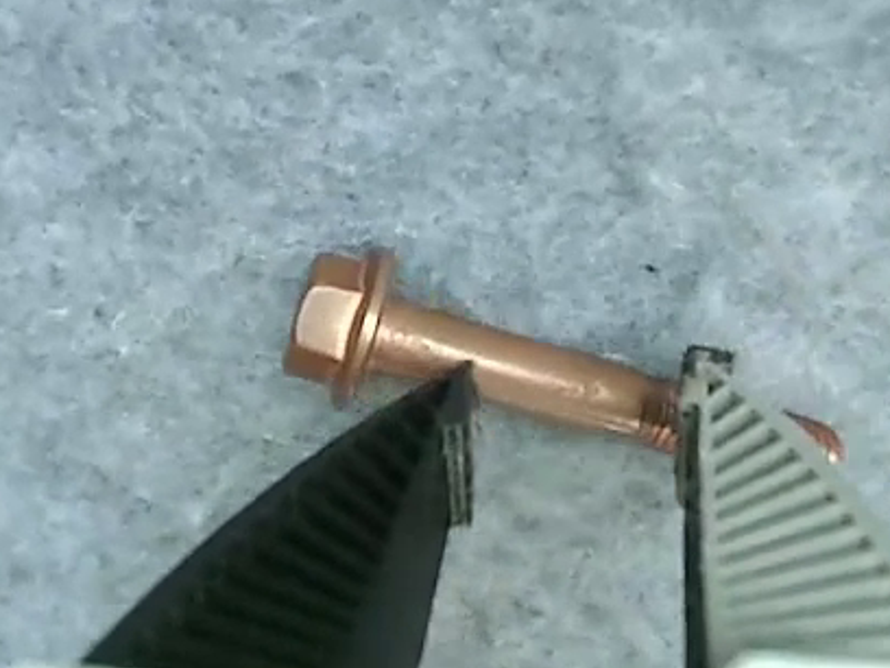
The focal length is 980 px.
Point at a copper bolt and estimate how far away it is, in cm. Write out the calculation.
Pixel: (478, 361)
Opposite edges: (294, 316), (627, 365)
Apparent size = √((627 - 294)² + (365 - 316)²) = 337 px
Real size ≈ 3.6 cm
Distance from the camera = focal length · real size / apparent size = 980 · 3.6 / 337 = 10.5 cm
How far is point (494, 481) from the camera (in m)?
0.12
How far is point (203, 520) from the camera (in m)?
0.13
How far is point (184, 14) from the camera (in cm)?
8.6
